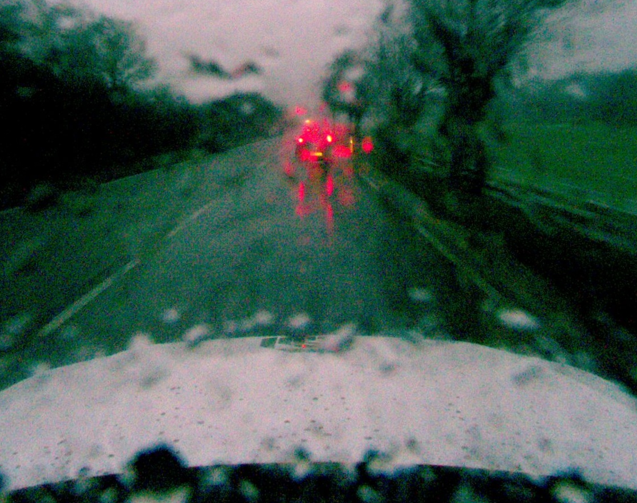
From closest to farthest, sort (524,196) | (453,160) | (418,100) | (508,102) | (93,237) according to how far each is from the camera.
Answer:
1. (93,237)
2. (508,102)
3. (453,160)
4. (524,196)
5. (418,100)

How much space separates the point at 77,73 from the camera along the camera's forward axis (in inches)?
1139

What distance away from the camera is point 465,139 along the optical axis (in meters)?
22.5

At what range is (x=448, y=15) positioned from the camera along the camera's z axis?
1884 cm

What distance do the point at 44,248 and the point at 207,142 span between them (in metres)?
27.4

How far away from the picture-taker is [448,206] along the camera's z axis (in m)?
10.7

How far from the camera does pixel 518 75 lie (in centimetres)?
1712

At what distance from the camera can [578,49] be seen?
755 inches

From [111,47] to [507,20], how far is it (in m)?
33.0

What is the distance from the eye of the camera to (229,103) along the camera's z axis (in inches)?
2257

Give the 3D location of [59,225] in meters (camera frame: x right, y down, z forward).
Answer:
(-4.15, -0.43, 8.88)

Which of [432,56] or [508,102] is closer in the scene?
[508,102]

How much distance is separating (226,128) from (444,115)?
3940 centimetres

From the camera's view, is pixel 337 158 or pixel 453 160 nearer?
pixel 337 158

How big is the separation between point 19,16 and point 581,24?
2107 cm

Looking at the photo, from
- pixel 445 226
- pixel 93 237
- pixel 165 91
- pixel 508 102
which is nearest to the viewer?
pixel 93 237

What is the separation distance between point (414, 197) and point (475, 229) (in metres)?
3.87

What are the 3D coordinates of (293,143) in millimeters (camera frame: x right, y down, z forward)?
(-953, -4144, 21020)

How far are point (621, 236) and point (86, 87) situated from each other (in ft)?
88.6

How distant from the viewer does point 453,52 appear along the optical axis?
62.4 feet

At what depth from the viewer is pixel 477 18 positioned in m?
18.3

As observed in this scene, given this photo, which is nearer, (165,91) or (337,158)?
(337,158)

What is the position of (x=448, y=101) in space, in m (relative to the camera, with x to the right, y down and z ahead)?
(5.41, -6.12, 22.33)
